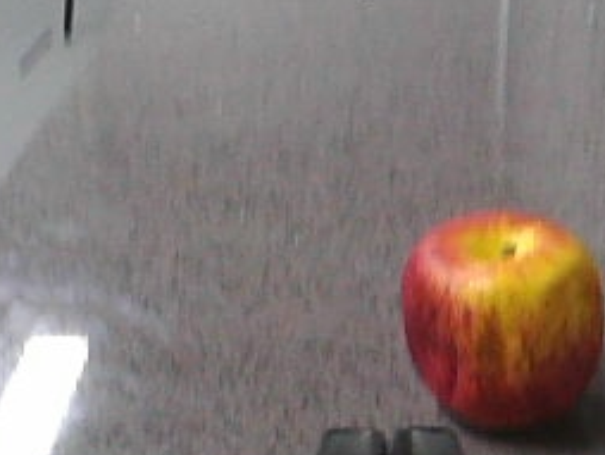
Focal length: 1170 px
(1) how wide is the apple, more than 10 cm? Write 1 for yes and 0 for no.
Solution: 0
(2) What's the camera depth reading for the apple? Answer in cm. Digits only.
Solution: 39.2
